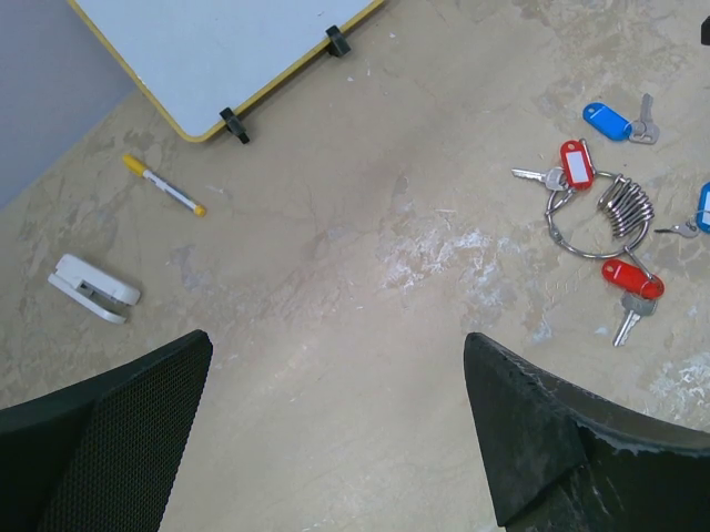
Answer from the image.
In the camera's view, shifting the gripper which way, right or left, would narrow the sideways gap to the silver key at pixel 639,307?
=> Right.
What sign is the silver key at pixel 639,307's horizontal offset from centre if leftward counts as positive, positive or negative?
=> Negative.
